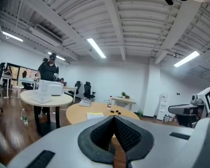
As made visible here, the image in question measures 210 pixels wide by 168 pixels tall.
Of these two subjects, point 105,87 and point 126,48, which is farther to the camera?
point 105,87

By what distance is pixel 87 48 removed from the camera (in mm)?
2821

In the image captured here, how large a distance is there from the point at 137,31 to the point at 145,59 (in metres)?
1.746

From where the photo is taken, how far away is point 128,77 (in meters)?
3.092

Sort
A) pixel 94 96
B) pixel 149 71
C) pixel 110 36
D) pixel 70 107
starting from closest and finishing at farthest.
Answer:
pixel 70 107 < pixel 110 36 < pixel 149 71 < pixel 94 96

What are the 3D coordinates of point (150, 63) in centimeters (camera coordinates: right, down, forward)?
(222.1, -102.2, 256.7)

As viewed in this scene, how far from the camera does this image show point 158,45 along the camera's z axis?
5.551 feet

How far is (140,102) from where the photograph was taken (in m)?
2.775

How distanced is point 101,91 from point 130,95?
5.270 ft

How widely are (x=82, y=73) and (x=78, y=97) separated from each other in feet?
5.317

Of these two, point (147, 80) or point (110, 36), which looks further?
point (147, 80)

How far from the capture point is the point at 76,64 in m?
4.484

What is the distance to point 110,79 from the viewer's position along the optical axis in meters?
3.422

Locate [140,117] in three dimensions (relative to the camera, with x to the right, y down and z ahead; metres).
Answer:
(1.604, 1.561, 2.415)

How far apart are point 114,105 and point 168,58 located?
139.47 inches

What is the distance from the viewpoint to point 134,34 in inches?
65.75

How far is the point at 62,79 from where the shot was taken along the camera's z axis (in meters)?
3.460

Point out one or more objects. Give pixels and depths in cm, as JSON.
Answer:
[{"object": "book", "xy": [94, 114], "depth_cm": 69.3}]
